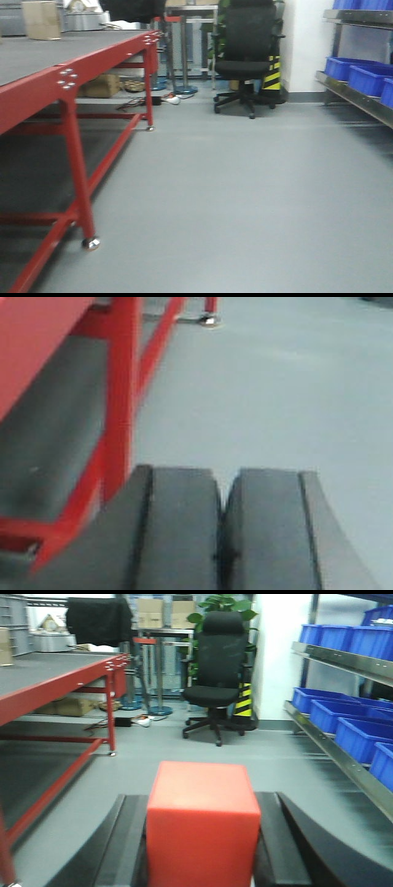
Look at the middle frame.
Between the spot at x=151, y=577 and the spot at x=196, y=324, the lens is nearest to the spot at x=151, y=577.
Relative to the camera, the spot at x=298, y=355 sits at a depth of 237 cm.
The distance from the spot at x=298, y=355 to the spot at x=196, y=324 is 40 cm.
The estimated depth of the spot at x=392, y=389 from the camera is 221 cm.
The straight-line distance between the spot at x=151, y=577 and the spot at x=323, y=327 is 260 cm.
